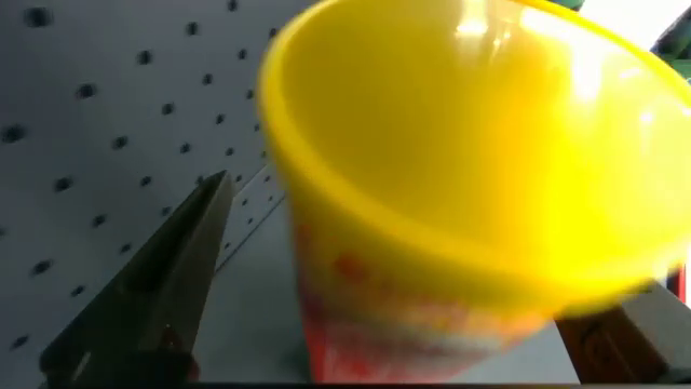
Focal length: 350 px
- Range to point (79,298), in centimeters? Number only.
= 17.4
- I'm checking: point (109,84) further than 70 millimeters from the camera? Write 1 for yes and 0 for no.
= 1
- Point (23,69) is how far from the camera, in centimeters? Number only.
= 11.7
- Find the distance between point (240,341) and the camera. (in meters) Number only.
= 0.233
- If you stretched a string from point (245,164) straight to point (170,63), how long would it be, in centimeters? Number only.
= 9.0
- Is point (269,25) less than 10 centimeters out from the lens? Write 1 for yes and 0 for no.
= 0
